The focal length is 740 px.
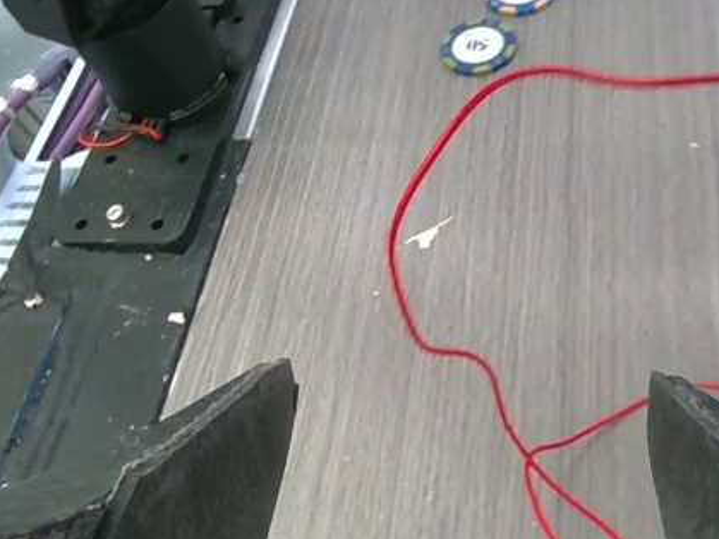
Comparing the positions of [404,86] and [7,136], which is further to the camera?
[7,136]

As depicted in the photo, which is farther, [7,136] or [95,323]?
[7,136]

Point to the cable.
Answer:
[457, 352]

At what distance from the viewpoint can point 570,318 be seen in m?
0.288

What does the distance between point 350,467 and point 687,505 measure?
183mm

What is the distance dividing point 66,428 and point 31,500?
10.14 inches

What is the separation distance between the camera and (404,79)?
38.9 centimetres

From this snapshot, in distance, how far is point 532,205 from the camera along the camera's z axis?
0.324 metres

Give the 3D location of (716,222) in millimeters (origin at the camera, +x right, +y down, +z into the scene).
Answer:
(149, -20, 292)

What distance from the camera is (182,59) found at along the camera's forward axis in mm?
374

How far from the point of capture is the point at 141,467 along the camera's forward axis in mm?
95

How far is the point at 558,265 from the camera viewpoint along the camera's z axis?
0.994ft

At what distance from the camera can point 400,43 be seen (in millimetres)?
404

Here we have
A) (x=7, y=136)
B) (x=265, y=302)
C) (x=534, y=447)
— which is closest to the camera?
(x=534, y=447)

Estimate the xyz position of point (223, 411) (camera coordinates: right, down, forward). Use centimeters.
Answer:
(-2.0, 2.2, 11.8)

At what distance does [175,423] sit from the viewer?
4.59 inches

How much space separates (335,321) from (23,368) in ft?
0.458

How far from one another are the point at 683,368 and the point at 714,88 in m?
0.147
